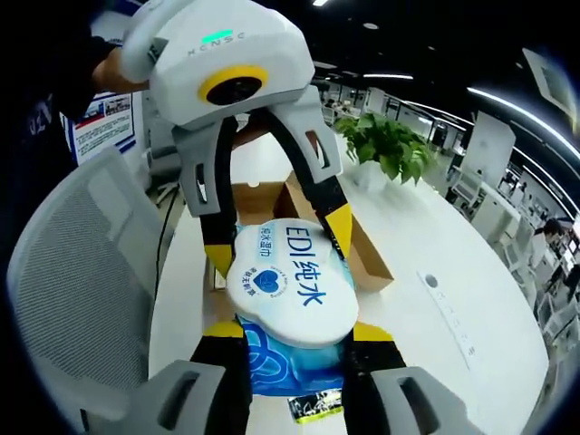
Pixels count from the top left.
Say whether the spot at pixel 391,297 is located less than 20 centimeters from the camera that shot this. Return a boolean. false
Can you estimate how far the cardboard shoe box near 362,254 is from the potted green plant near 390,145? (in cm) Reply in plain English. My estimate is 40.3 centimeters.
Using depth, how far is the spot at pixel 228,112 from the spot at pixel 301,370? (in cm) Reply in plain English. That's roughly 14.0 centimeters.
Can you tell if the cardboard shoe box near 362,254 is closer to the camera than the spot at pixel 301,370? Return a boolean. false
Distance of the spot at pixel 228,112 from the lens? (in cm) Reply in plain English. 8.4 centimeters from the camera.
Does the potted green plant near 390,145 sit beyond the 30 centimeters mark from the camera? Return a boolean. true
